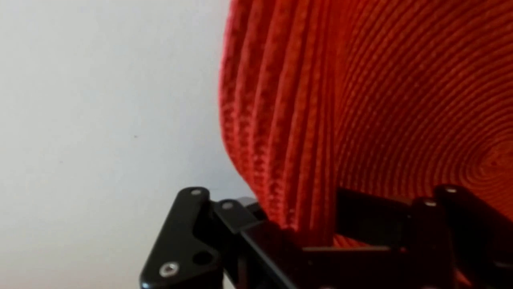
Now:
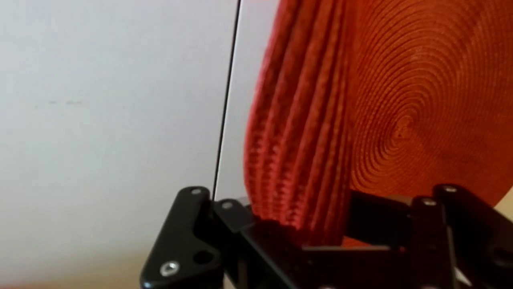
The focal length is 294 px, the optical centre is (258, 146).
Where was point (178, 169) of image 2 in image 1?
hidden
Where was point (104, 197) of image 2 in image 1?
hidden
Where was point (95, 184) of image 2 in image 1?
hidden
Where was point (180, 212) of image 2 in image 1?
on the gripper
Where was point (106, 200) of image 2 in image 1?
hidden
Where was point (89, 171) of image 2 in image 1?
hidden
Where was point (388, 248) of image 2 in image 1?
on the gripper
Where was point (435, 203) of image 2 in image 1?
on the gripper
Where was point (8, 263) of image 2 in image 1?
out of view
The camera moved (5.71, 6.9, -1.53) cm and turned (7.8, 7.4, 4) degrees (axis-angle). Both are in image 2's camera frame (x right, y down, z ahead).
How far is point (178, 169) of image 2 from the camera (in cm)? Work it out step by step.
Same point in image 1: hidden, so can't triangulate
Estimated depth ~ 18.5 cm
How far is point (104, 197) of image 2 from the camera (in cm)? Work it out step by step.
Same point in image 1: hidden, so can't triangulate
Estimated depth ~ 17.8 cm
